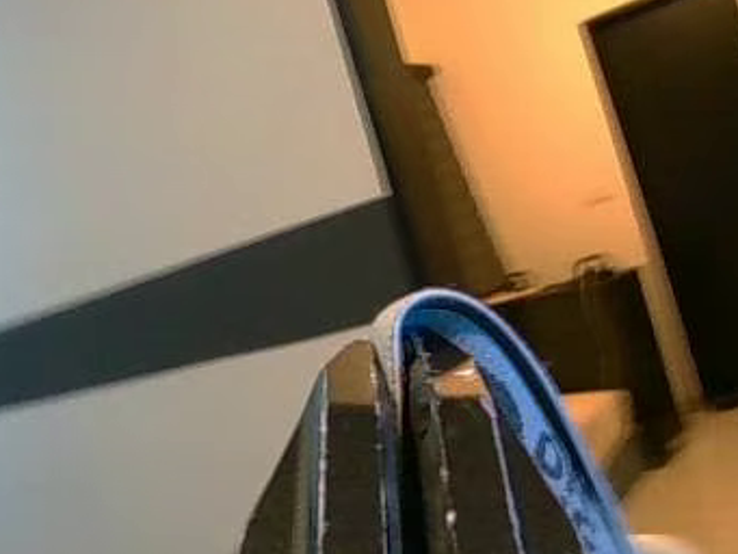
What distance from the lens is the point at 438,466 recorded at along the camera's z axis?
0.262 ft

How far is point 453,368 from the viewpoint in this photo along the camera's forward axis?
9.6cm

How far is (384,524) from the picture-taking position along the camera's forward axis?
0.245ft

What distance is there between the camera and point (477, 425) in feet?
0.278

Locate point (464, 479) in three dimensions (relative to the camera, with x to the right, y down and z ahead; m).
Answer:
(0.008, 0.018, 0.078)

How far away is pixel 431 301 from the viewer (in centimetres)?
12.1

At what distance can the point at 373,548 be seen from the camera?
73mm

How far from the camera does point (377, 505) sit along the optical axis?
0.076 meters

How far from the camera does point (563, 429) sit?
0.154 metres

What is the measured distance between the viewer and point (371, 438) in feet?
0.270
